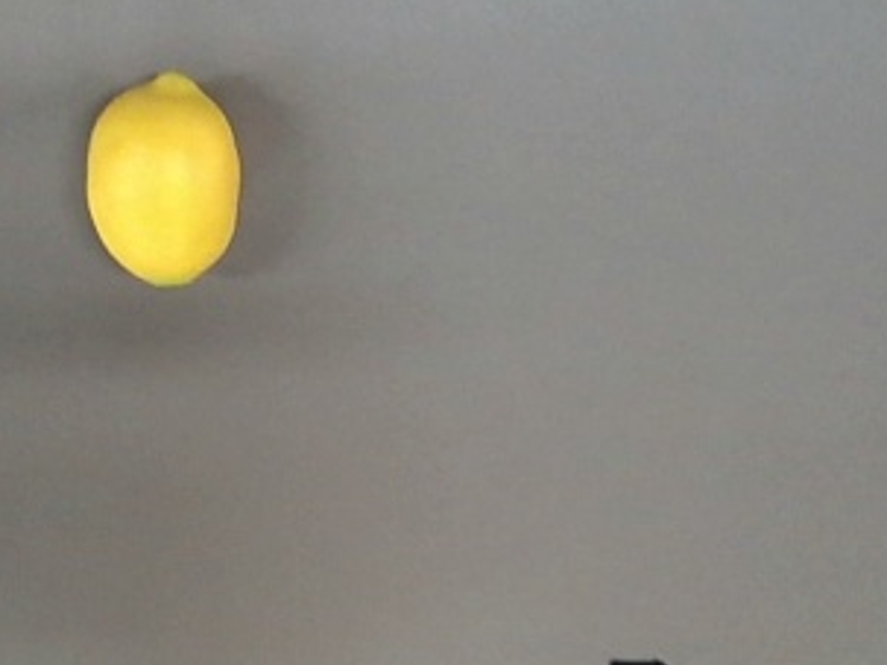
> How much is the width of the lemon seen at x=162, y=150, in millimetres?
63 millimetres
